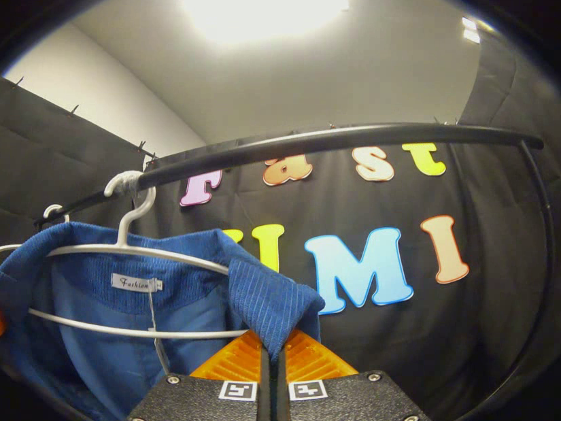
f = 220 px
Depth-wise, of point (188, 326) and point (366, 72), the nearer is point (188, 326).
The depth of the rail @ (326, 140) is fifteen centimetres.
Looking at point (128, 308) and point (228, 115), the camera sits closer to point (128, 308).
